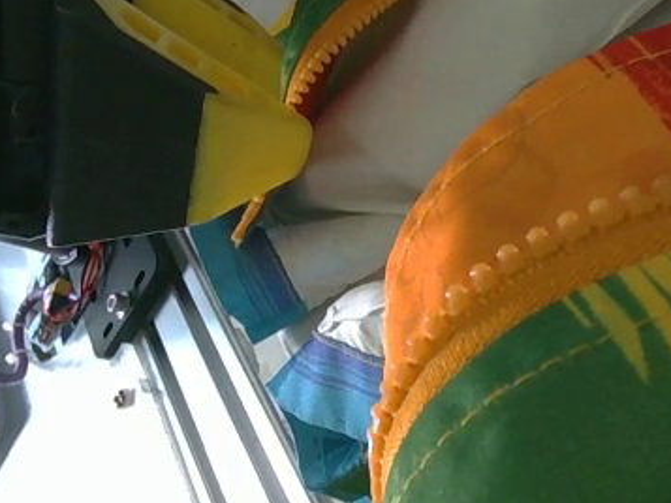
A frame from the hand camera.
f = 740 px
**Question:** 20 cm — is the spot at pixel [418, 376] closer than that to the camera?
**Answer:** yes

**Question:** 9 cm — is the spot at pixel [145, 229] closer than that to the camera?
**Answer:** no

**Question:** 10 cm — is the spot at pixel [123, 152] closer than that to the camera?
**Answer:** no

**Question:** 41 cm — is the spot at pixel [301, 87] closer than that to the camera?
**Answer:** yes

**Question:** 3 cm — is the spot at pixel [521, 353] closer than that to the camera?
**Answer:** no

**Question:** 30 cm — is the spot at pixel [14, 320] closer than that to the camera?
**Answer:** no

